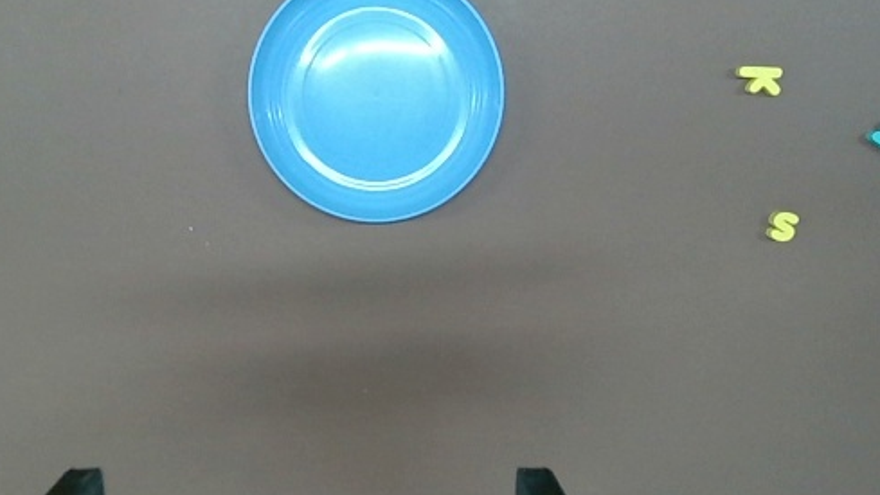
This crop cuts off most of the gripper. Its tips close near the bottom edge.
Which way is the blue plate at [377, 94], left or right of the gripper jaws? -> Right.
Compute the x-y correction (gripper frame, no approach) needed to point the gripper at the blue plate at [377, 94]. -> 2.6 cm to the right, 12.7 cm up.
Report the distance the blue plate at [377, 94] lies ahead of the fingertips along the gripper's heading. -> 40.2 cm.
